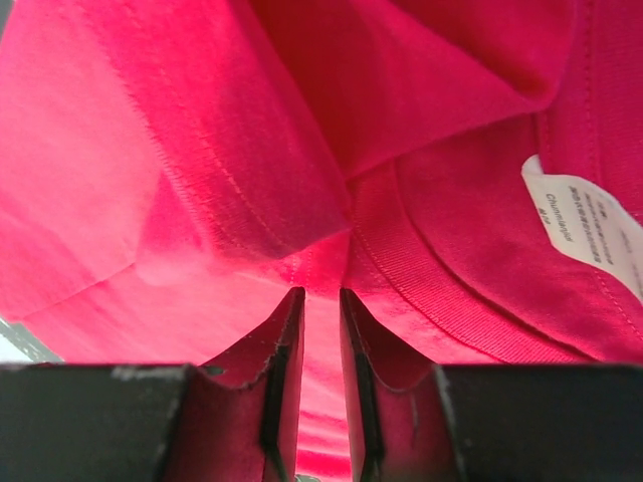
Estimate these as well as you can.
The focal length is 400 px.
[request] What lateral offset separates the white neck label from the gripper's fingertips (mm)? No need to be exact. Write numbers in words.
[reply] Sixty-seven millimetres right
